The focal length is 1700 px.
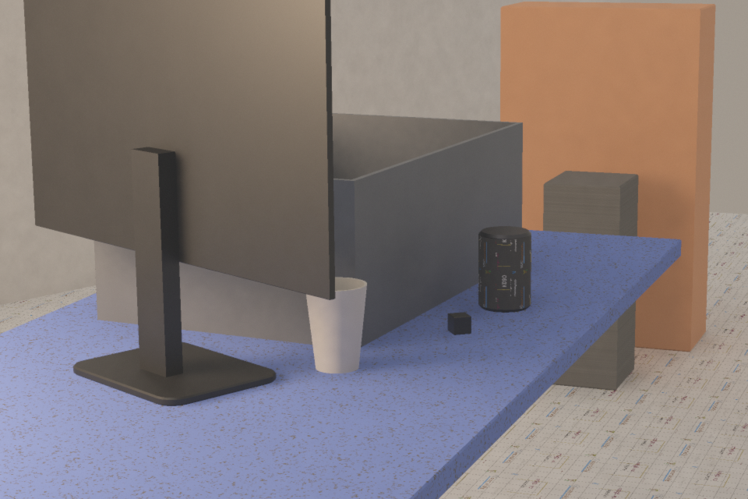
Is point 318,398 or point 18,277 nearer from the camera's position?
point 318,398

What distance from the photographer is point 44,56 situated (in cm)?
217.7

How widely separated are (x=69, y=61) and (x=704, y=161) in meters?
2.890

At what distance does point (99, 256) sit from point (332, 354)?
1.428 ft

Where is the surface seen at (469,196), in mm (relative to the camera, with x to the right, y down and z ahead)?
(140, -77, 2489)

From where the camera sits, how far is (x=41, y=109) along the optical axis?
220.1cm

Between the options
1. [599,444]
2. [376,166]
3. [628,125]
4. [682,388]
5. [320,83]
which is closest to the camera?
[320,83]

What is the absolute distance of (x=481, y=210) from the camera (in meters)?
2.535

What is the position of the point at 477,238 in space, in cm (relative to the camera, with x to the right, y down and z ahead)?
(15.4, -1.6, 253.0)

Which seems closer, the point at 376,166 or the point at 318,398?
the point at 318,398

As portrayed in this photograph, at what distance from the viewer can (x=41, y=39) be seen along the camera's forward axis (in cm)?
217.6

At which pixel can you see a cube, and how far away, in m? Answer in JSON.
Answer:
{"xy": [459, 323], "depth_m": 2.247}

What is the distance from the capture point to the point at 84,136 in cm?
213.5

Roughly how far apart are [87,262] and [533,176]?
1.615 metres

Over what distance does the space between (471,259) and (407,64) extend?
4058 millimetres

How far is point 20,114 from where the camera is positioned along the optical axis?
529.6 cm

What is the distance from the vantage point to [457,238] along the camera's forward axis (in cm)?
246.1

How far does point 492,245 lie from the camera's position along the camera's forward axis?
7.710ft

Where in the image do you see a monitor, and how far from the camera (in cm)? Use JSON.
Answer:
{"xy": [185, 160], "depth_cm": 198.0}
